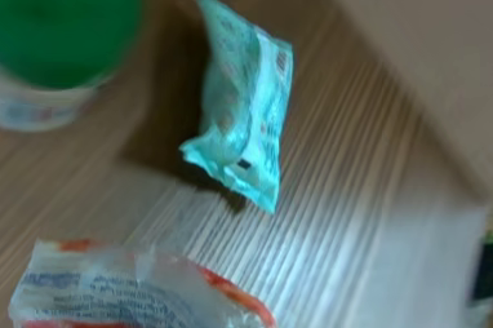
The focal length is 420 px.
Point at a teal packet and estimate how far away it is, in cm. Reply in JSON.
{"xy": [235, 146], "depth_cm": 24.2}
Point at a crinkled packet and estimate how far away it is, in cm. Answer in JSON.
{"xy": [109, 301], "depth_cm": 9.7}
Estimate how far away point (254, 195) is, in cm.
26.6
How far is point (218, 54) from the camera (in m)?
0.257
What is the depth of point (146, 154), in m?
0.252
